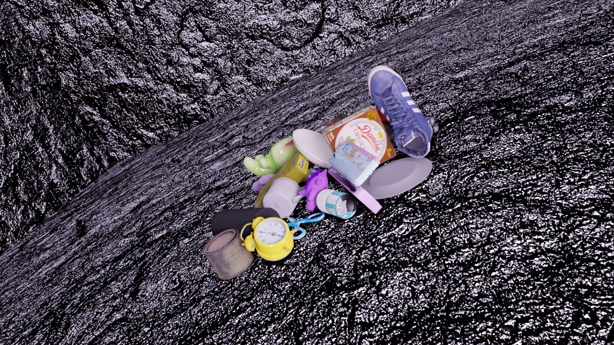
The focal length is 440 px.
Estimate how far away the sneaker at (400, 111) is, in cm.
104.4
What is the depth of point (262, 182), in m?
1.307
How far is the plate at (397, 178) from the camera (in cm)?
102.1
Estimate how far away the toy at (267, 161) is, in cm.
140.8
